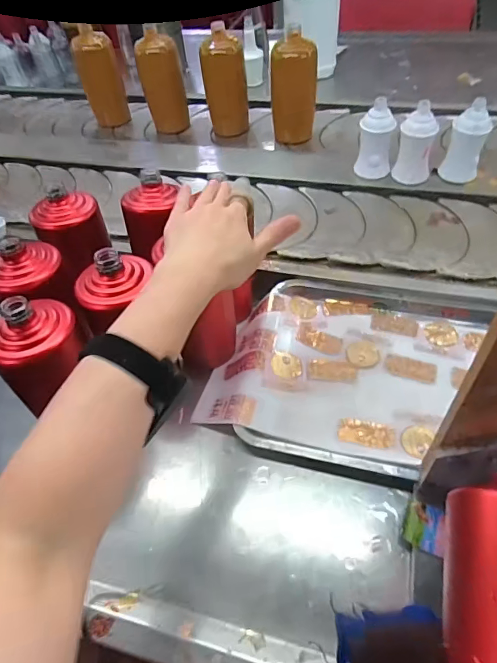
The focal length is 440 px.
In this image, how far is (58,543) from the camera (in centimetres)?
23.7

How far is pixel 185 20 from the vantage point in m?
1.175

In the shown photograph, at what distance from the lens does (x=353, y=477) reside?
46.2cm

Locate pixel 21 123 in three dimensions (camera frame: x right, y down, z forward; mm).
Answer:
(-534, -492, 1045)

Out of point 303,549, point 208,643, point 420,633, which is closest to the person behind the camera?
point 420,633

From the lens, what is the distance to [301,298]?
61.4 cm

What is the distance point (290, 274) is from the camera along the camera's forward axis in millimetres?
634

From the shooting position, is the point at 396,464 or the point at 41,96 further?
the point at 41,96

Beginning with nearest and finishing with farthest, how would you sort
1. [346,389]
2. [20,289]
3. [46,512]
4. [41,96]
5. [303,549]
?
[46,512] < [303,549] < [20,289] < [346,389] < [41,96]

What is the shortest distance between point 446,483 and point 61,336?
367 millimetres

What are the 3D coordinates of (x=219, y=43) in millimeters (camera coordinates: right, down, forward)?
(-55, -539, 829)

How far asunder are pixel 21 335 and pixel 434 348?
47.1cm

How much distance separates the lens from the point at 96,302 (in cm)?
44.7

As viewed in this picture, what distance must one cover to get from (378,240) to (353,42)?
932 mm

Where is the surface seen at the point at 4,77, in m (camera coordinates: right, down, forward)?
(-0.693, -0.722, 1.257)

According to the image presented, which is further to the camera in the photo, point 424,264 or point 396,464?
point 424,264

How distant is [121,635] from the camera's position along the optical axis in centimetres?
38.4

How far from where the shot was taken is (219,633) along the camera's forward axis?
38.5cm

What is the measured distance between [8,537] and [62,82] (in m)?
1.385

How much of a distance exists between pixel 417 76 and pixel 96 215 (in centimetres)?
94.1

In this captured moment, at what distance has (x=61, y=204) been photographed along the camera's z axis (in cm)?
55.2

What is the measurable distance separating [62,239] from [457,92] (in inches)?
39.55

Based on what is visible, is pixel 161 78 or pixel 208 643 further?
pixel 161 78
